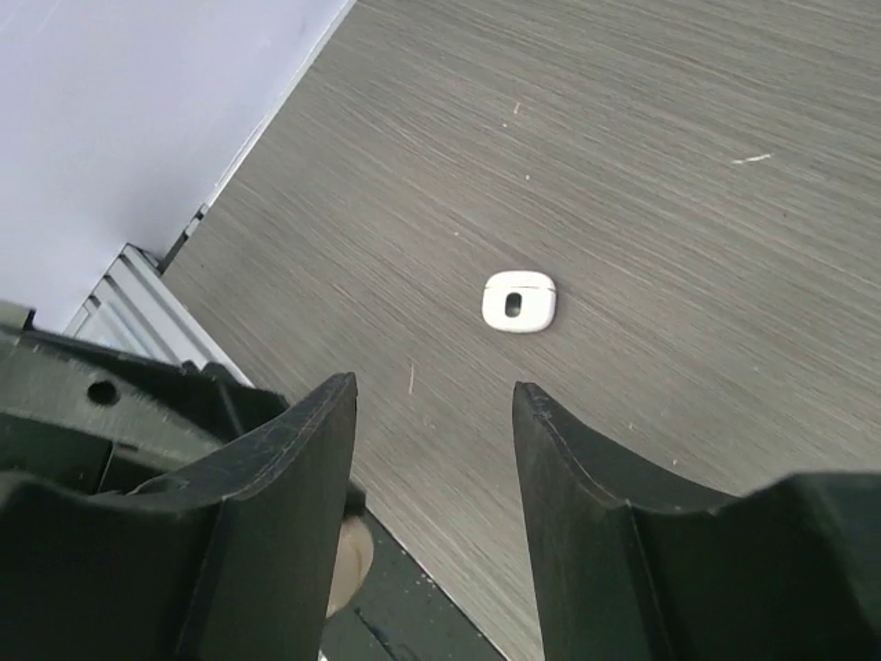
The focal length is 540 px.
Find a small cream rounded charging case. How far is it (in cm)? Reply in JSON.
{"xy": [518, 296], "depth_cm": 39.8}
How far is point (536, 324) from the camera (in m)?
0.386
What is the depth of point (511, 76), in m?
0.457
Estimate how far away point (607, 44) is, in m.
0.428
